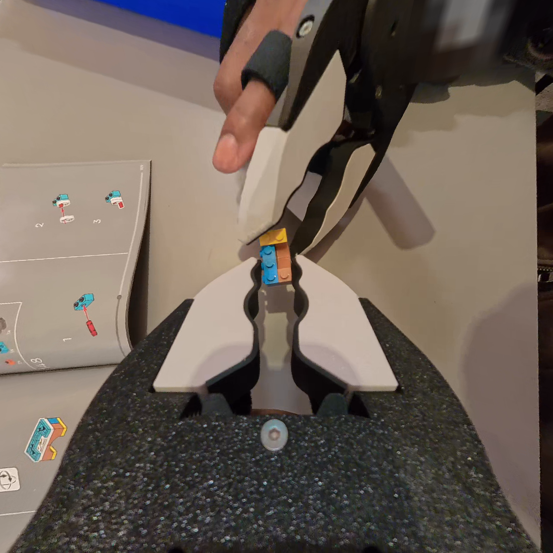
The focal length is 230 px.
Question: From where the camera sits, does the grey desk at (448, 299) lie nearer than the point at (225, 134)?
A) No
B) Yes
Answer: A

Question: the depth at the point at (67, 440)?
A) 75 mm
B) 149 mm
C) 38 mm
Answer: B

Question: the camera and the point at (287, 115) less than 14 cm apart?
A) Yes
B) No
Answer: A

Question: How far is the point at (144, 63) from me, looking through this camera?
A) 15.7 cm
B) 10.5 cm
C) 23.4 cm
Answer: C

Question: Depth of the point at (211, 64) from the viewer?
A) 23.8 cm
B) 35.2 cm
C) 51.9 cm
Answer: A

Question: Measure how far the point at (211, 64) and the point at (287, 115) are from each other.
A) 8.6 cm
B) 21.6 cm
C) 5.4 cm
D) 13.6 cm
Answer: B

